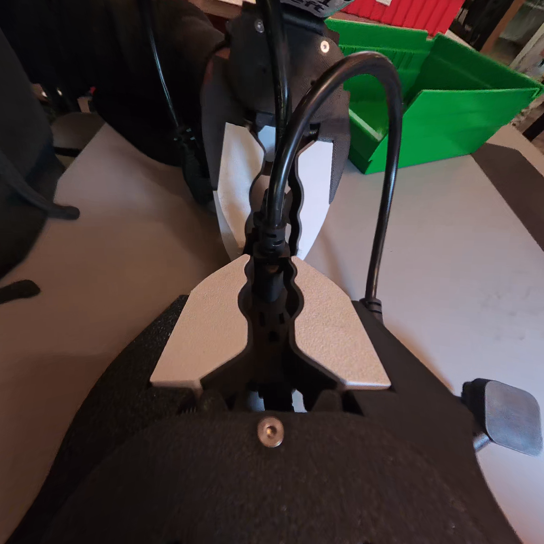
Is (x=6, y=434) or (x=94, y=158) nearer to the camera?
(x=6, y=434)

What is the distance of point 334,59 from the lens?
14.1cm

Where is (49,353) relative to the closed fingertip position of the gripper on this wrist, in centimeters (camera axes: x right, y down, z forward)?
(-14.0, 6.0, 0.1)

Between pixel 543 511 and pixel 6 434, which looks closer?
pixel 6 434

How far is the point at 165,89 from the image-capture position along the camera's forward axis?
0.617ft

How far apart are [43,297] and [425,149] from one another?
45.1 cm

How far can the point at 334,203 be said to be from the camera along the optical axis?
0.890 feet

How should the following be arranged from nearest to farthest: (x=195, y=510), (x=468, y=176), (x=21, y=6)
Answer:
(x=195, y=510) → (x=21, y=6) → (x=468, y=176)

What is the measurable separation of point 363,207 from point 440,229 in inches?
3.93

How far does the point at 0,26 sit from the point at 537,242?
625mm

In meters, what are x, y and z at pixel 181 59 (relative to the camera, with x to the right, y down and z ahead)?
(-0.078, -0.184, 0.197)

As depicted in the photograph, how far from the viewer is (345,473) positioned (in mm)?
44

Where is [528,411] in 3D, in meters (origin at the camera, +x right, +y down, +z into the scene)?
(0.150, 0.082, 0.134)

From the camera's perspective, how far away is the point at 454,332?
0.670ft

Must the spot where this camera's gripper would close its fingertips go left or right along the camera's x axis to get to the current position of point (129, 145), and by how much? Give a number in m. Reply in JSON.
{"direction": "left", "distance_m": 0.164}

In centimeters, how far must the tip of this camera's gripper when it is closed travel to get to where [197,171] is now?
12.2

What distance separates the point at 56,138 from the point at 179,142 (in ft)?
0.868

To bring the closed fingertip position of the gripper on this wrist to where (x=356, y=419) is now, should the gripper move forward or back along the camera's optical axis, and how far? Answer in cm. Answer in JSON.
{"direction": "back", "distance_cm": 9.3}

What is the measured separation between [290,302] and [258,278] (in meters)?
0.044

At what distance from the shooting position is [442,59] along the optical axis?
0.408 metres

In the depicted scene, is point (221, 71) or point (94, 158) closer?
point (221, 71)

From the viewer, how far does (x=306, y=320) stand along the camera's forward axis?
0.083 m

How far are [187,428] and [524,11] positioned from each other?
17.396 ft

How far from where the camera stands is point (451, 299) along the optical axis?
0.734ft

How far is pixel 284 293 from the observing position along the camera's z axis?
0.512ft

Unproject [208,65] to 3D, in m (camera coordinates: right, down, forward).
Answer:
(-0.037, -0.120, 0.132)

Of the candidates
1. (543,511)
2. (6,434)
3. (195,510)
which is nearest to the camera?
(195,510)
